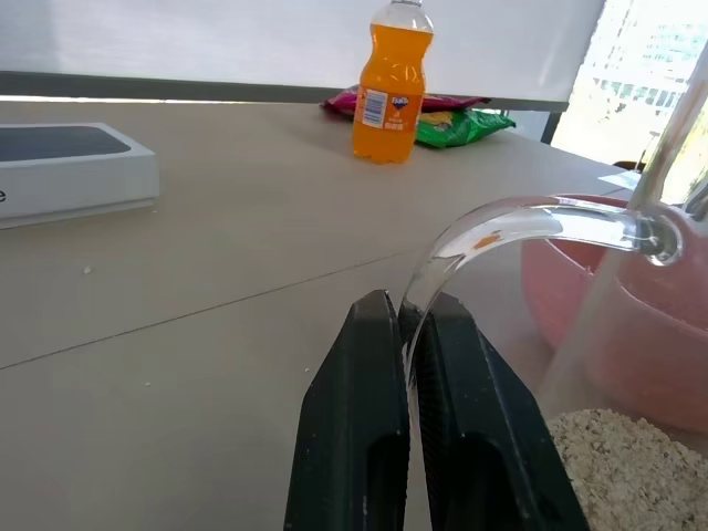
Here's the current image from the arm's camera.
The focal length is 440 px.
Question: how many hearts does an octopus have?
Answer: three hearts

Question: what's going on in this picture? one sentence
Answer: a black gripper is grasping a clear curved handle over a table, with a pink bowl, some grainy flakes, an orange drink bottle, shiny packets and a white box around it.

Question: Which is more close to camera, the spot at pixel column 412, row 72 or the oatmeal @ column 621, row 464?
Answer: The oatmeal @ column 621, row 464.

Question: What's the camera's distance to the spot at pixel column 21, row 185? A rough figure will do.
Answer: 206 millimetres.

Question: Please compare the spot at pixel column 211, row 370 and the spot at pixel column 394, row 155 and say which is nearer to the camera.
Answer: The spot at pixel column 211, row 370.

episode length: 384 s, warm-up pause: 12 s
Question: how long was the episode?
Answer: 384 s

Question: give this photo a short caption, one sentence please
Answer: a black gripper holds a clear handle above a pale tabletop.

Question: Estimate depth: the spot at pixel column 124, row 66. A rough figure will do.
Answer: 579 millimetres.

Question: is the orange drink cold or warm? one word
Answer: unknown

